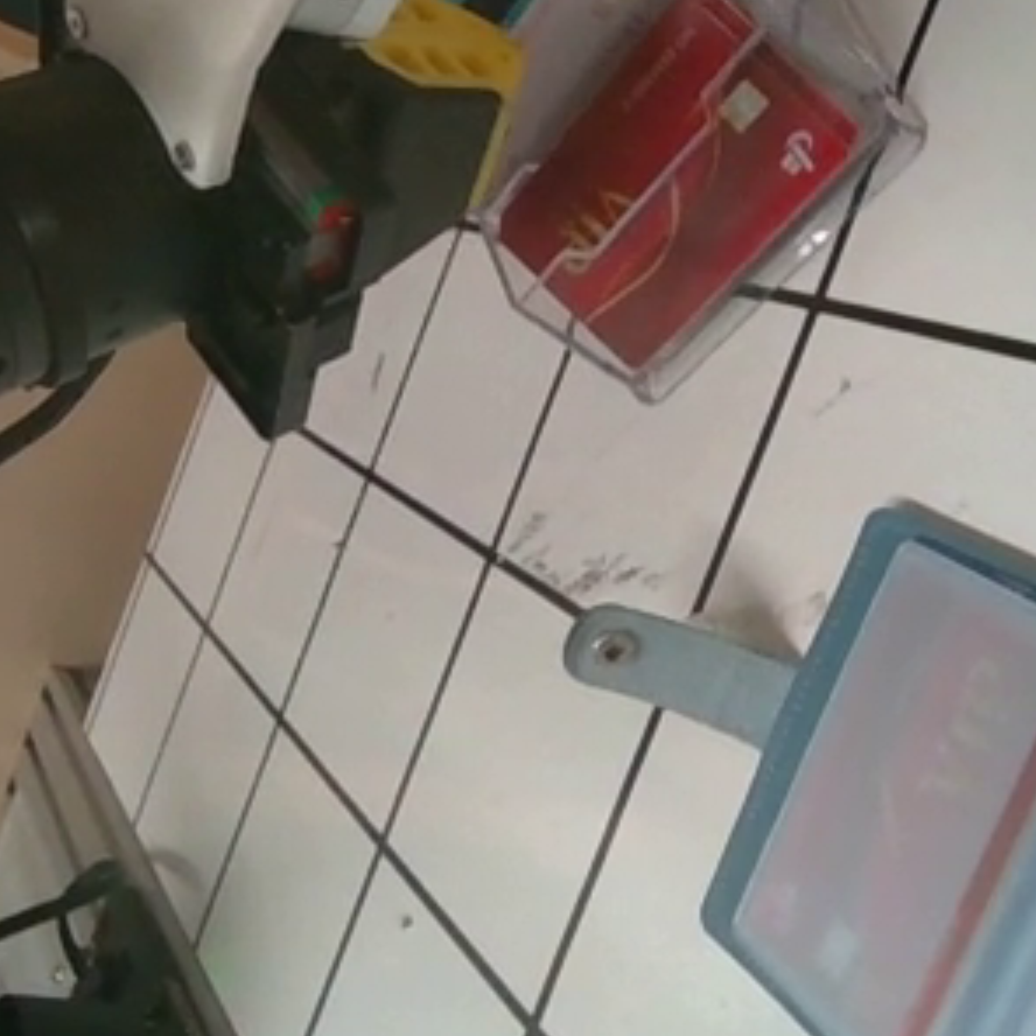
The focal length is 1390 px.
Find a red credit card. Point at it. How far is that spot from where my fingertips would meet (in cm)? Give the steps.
Where the fingertips would meet: at (509, 955), depth ~ 9.3 cm
Red credit card: at (936, 831), depth ~ 26.2 cm
Forward = object depth - fingertip depth = 26.2 - 9.3 = 16.9 cm
Right of the fingertips ~ 8.5 cm
Down from the fingertips ~ 3.9 cm
Total distance = sqrt(forward**2 + right**2 + down**2) = sqrt(16.9**2 + 8.5**2 + 3.9**2) = 19.3 cm
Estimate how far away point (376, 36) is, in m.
0.264
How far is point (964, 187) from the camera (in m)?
0.314
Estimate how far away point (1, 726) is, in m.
0.784
